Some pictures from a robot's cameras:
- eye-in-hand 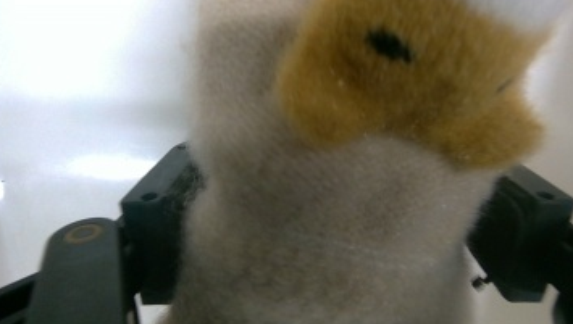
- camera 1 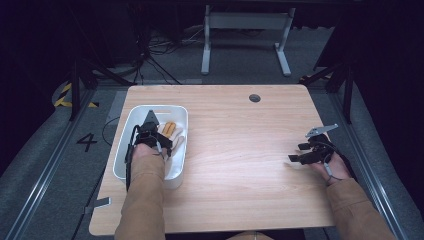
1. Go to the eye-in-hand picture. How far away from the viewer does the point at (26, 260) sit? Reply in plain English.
I'd estimate 11.7cm.
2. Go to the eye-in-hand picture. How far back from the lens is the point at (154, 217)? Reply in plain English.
Close to 7.4cm.
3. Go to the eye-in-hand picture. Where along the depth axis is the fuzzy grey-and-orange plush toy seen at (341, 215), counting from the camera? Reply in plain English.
Maybe 6.3cm.
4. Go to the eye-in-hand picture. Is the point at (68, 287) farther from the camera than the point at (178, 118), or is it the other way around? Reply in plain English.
The point at (178, 118) is further.
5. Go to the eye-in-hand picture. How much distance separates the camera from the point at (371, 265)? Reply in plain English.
The depth is 6.4cm.
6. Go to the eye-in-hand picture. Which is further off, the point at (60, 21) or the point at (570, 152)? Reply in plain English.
The point at (570, 152) is further away.
